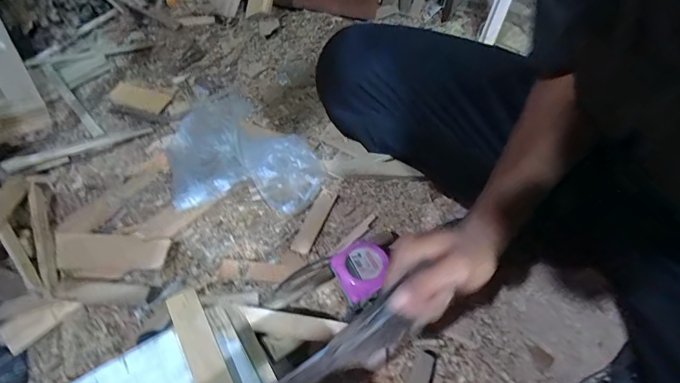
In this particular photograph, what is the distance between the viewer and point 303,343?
0.529 metres

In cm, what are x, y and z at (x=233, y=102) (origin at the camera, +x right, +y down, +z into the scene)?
(-24.4, -20.5, 90.7)

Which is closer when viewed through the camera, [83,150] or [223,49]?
[83,150]

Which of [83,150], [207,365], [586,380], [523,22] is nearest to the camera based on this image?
[207,365]

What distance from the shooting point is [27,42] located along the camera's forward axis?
3.430ft

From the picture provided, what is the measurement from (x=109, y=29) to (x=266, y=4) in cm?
47.2

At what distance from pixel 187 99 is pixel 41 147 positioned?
1.058 feet

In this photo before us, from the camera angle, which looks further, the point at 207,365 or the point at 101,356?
the point at 101,356

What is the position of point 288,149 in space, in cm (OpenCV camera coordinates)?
(-9.1, -7.5, 70.2)

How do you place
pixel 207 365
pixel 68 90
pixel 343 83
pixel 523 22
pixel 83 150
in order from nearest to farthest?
1. pixel 207 365
2. pixel 343 83
3. pixel 83 150
4. pixel 68 90
5. pixel 523 22

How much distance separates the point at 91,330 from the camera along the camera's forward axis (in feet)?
1.811

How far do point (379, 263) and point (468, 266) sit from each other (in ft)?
0.778

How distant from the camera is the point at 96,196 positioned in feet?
2.402

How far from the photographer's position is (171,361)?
0.345m

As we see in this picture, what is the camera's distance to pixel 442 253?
12.54 inches

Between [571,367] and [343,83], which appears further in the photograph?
[571,367]

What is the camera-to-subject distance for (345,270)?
541 millimetres

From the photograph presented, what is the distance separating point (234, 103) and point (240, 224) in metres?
0.353

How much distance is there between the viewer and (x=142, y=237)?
647 mm

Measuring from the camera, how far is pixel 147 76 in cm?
98.8

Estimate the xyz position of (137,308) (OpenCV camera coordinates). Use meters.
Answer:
(-0.291, 0.169, 0.568)

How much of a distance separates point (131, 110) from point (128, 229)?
1.239 feet

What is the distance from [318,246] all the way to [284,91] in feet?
1.471
